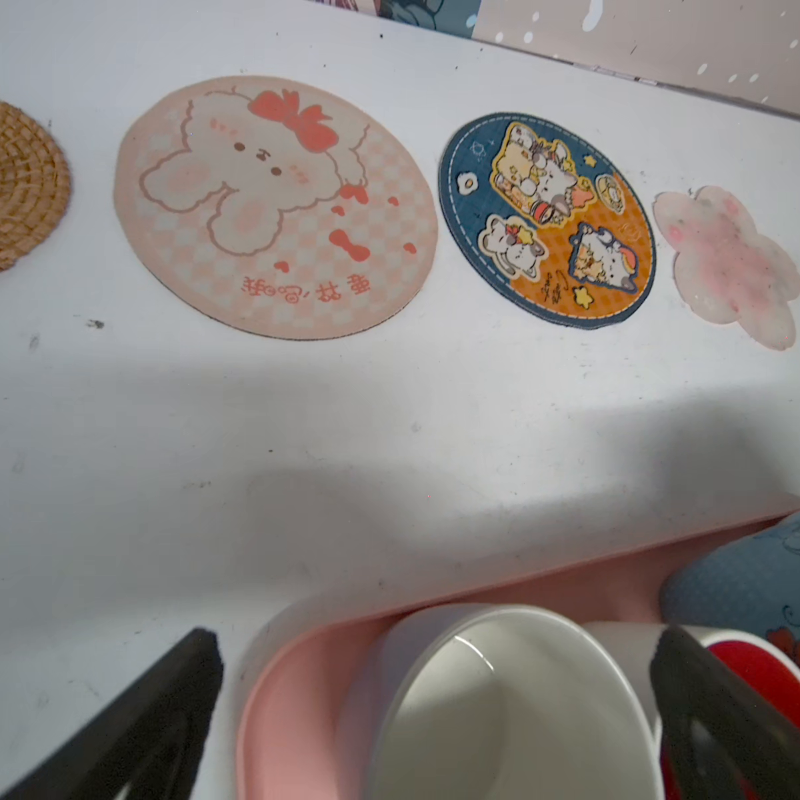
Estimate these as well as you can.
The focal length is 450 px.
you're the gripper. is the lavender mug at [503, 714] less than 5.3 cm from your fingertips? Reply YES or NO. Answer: NO
